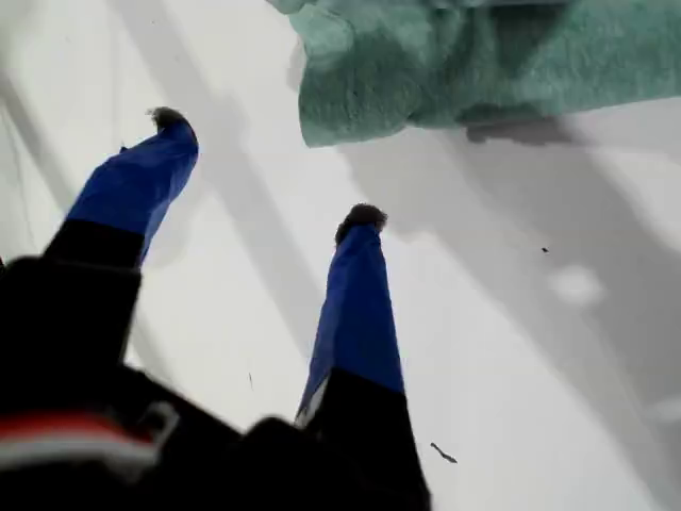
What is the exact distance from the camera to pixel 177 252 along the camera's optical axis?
0.282 metres

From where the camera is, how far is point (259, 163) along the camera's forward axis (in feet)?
0.716

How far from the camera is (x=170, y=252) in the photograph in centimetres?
28.5

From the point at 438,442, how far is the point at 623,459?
0.070 m

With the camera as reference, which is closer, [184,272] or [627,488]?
[627,488]

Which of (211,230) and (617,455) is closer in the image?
(617,455)

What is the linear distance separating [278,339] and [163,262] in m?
0.086

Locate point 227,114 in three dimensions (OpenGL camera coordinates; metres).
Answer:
(-0.046, 0.059, -0.218)

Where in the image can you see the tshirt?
(479, 64)

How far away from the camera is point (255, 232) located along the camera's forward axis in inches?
9.32

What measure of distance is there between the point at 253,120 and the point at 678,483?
196mm

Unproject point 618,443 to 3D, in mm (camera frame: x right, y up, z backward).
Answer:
(93, -62, -175)

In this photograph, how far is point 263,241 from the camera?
0.772 ft

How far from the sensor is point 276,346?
26.2 centimetres

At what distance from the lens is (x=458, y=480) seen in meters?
0.224

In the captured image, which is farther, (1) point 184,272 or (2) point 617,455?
(1) point 184,272

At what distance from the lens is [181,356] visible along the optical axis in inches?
12.75

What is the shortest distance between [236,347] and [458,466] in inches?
5.06
